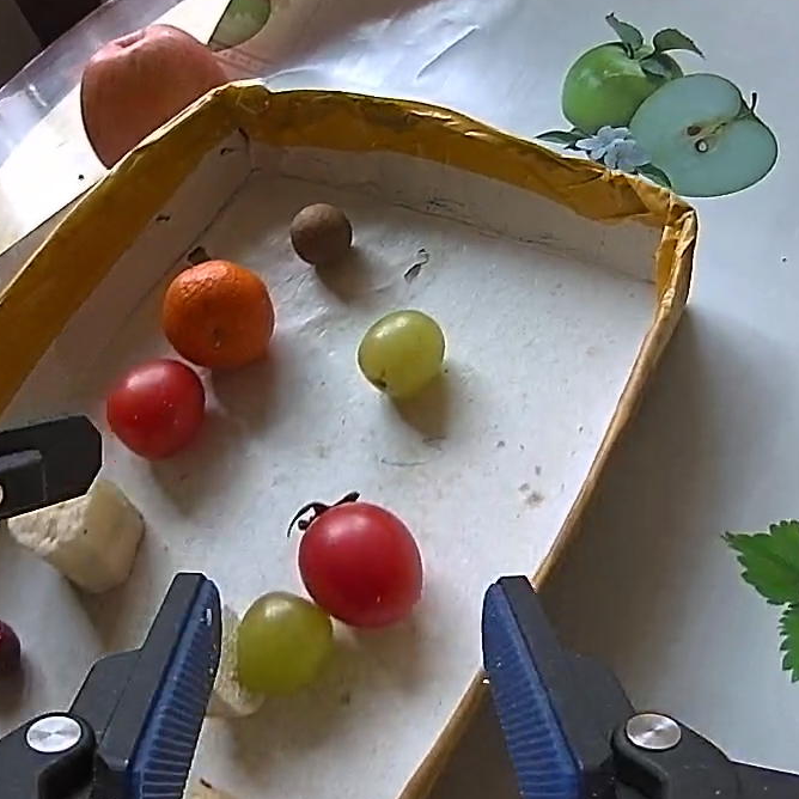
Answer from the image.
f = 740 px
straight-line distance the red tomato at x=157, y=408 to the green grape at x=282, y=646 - 86 mm
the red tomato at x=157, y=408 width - 31 mm
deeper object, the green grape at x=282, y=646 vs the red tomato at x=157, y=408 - the red tomato
